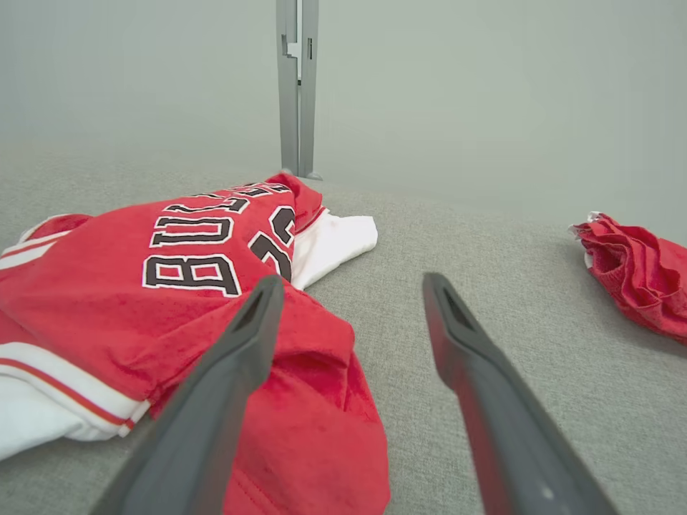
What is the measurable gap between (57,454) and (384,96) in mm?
694

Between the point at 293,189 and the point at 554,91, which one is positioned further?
the point at 554,91

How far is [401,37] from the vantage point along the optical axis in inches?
24.55

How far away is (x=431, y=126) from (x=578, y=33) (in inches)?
10.73

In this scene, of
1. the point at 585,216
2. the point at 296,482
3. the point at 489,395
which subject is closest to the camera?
the point at 489,395

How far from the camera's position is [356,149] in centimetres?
75.4

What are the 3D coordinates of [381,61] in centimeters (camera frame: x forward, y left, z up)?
(65.1, -7.1, 36.4)

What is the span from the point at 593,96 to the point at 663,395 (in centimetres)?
58.8

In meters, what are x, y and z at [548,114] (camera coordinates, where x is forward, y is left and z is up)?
(0.645, -0.376, 0.263)

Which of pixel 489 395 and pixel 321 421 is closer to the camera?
pixel 489 395

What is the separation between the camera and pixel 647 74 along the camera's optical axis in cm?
58.3

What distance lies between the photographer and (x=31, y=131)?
0.874 m

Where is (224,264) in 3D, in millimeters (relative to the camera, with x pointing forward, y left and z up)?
(223, 75, -4)

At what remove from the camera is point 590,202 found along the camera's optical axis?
0.719 m

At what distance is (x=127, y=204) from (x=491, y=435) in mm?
391

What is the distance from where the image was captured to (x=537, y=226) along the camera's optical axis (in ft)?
1.339

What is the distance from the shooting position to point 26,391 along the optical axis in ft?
0.572

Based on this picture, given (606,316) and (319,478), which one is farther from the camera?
(606,316)

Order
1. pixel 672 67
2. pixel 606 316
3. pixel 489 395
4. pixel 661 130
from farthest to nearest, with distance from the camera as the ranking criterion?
pixel 661 130 > pixel 672 67 > pixel 606 316 > pixel 489 395

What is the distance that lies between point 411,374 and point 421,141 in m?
0.593

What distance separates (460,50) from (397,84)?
0.121 meters

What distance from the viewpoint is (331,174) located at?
79.6 cm

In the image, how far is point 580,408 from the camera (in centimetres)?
21.5
